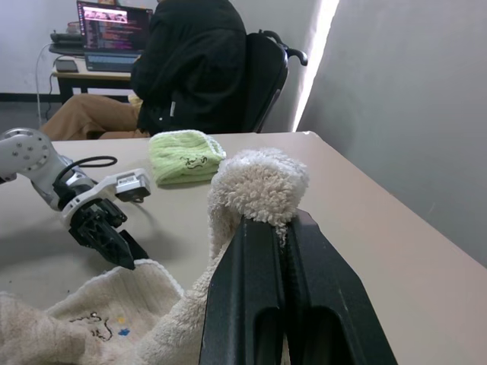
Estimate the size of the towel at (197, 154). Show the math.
Actual size ~ 15.4 cm
Edge pixels: (150, 160), (224, 152)
Size in pixels = sqrt((224 - 150)**2 + (160 - 152)**2) = 74 px
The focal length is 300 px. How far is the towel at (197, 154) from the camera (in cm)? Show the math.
Distance = focal length * actual size / size in pixels = 300 * 15.4 / 74 = 62.4 cm
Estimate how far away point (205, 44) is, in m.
0.920
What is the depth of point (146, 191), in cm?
38.7
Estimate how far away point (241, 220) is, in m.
0.083
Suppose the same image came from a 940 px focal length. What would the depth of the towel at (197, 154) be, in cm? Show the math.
Distance = focal length * actual size / size in pixels = 940 * 15.4 / 74 = 195.6 cm
